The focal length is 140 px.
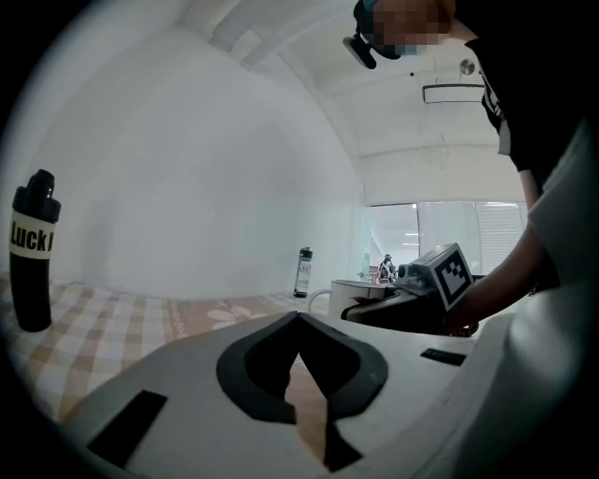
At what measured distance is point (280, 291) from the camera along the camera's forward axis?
0.69m

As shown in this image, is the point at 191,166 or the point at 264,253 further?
the point at 264,253

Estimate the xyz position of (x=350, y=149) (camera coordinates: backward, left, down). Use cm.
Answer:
(-186.3, -77.5, -136.7)

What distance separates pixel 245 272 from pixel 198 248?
0.21 m

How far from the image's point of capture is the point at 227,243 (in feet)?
1.59

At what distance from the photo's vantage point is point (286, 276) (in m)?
0.74

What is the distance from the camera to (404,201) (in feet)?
7.36

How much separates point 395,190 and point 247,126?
9.125ft

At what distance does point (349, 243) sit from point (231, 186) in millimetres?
1428

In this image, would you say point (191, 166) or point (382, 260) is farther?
point (382, 260)

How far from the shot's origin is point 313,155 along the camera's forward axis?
96.9 cm

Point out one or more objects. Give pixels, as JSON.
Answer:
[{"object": "cup", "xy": [348, 294]}]

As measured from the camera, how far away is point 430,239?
2141 mm

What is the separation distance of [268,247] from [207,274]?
0.944 ft

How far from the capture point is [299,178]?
0.83 meters

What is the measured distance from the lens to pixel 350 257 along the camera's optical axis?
64.23 inches

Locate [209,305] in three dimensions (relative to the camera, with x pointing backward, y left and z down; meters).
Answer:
(-0.364, 0.275, 0.204)

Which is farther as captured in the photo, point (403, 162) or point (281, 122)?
point (403, 162)
